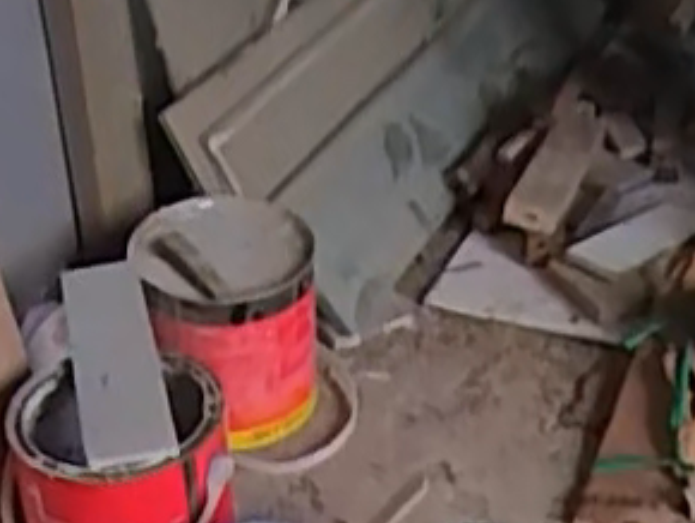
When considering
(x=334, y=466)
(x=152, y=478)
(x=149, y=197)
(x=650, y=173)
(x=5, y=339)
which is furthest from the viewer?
(x=650, y=173)

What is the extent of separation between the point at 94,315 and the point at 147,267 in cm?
8.2

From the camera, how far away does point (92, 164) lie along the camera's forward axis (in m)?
1.213

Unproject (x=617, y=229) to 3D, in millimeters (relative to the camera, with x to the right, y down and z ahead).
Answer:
(282, -33, 1497)

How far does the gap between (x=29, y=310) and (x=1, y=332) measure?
15.8 cm

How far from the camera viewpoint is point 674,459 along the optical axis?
3.597ft

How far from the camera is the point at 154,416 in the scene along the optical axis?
0.947 m

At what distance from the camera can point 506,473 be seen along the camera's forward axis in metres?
1.129

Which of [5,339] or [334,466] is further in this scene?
[334,466]

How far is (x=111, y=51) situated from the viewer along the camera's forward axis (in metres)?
1.208

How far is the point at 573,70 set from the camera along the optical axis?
1.727 m

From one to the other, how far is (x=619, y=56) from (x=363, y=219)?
0.610m

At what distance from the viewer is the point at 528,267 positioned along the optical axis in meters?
1.365

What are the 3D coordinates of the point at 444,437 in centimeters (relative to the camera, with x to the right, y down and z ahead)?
(8.0, 14.7, 116.7)

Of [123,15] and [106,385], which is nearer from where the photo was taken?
[106,385]

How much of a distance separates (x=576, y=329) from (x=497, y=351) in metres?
0.074

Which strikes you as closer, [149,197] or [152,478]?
[152,478]

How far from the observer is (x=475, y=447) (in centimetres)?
115.0

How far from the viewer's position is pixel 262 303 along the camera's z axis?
109.1 centimetres

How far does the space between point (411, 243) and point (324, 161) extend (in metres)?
0.125

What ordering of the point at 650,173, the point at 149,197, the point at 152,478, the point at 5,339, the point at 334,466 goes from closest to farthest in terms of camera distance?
the point at 152,478 → the point at 5,339 → the point at 334,466 → the point at 149,197 → the point at 650,173

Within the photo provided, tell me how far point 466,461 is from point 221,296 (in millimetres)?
242

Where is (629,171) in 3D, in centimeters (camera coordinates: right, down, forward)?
(30.5, -9.7, 155.1)
